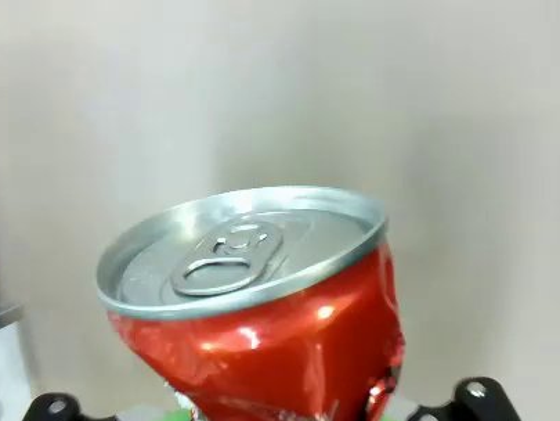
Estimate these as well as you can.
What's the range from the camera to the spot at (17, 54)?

18.5 centimeters

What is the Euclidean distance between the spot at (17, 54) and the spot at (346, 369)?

18.0 centimeters

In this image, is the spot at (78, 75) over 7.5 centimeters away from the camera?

yes

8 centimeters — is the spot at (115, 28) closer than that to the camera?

no

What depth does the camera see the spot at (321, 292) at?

9.7 centimeters

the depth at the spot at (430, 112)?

19.7 centimeters

